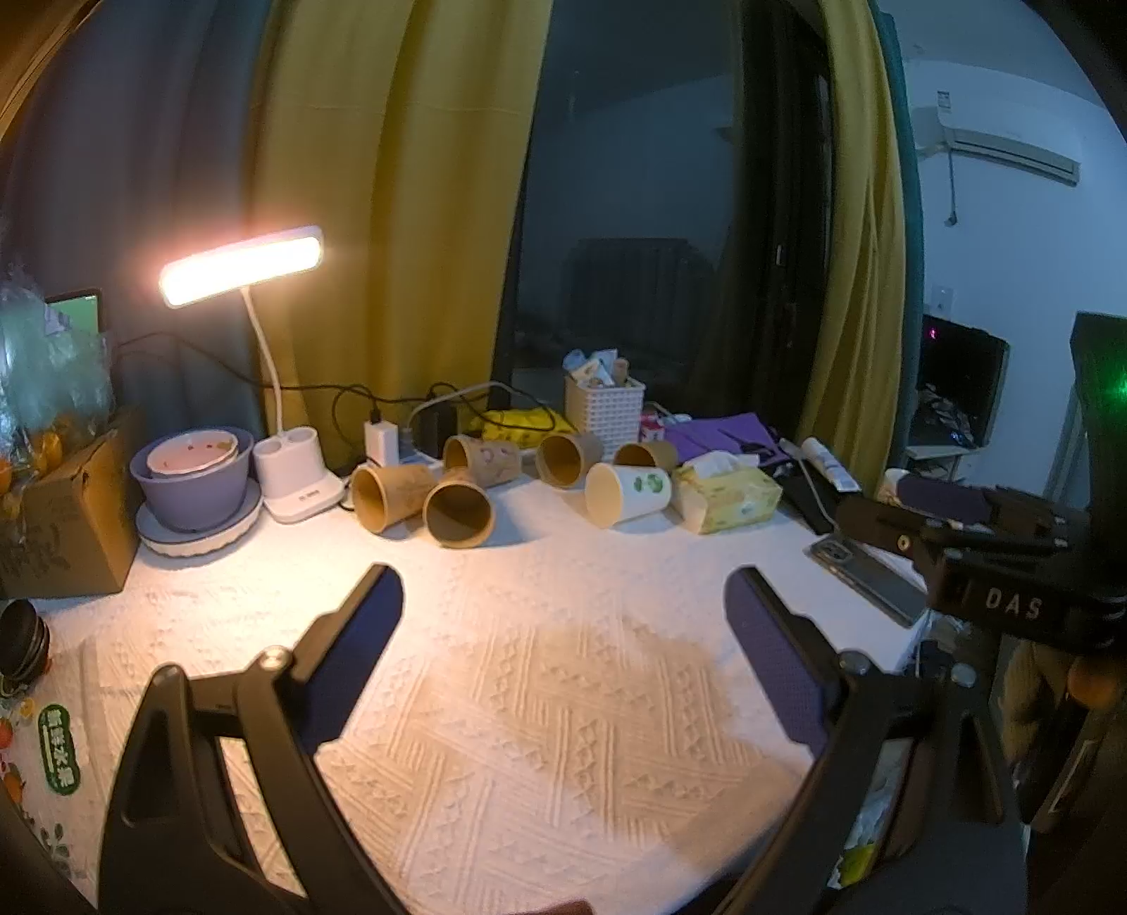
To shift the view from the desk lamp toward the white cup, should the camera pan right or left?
right
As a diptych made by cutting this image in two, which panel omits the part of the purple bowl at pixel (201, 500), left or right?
right
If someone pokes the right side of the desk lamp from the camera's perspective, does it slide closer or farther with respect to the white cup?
farther
